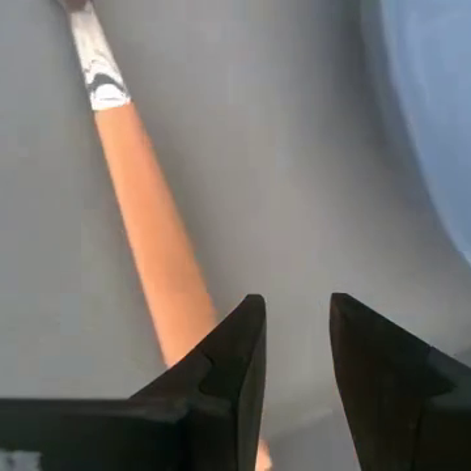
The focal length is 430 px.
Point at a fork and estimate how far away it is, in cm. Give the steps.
Location: (144, 215)
Opposite edges: (112, 184), (161, 170)
Apparent size = √((161 − 112)² + (184 − 170)²) = 51 px
Actual size ≈ 1.1 cm
Depth = focal length × actual size / apparent size = 430 × 1.1 / 51 = 9.3 cm
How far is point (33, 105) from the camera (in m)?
0.083
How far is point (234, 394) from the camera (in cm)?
6.3
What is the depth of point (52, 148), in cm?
8.6
